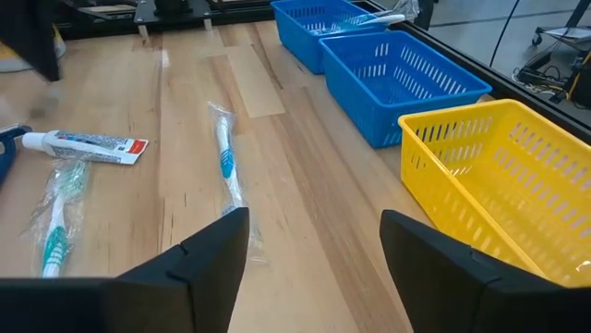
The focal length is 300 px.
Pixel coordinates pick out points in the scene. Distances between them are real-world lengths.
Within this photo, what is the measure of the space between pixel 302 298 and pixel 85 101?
33.8 centimetres

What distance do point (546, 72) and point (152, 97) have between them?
2.661m

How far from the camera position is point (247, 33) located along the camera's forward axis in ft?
1.679

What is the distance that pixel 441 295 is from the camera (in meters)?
0.071

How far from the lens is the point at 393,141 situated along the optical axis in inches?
11.15

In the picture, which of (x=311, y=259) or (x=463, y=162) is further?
(x=463, y=162)

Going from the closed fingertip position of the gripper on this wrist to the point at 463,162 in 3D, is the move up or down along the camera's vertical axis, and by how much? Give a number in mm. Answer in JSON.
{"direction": "up", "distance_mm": 24}

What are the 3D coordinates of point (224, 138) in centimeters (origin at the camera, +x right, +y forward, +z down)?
(-6.2, 27.7, -2.7)

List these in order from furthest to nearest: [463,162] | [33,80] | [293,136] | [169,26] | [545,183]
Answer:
[169,26], [33,80], [293,136], [463,162], [545,183]

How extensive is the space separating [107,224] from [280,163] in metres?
0.145

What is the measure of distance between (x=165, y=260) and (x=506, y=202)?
26.7 cm

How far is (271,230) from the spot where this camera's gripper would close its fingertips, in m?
0.119

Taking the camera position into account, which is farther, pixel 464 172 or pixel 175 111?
pixel 175 111

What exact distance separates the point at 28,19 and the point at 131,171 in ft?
0.491

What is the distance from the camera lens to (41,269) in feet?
0.649

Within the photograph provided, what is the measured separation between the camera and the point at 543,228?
0.222m

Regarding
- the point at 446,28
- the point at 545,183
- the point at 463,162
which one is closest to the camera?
the point at 545,183

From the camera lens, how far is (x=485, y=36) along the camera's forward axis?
2.728m

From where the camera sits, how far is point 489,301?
56 millimetres

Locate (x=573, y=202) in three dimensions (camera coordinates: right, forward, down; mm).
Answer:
(200, 212, 24)

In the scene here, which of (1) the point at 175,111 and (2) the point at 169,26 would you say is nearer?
(1) the point at 175,111

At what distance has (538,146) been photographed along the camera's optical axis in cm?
23.0

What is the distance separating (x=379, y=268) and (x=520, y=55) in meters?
2.976

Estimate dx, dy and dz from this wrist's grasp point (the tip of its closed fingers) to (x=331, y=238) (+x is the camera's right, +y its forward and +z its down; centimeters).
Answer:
(1.7, 10.9, 3.2)

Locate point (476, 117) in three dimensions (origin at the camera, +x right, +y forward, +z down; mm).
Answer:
(150, 244, -41)

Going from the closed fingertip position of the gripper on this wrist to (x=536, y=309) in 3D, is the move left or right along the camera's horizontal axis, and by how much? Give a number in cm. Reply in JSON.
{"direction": "right", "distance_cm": 2.8}

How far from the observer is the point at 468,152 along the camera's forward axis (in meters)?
0.262
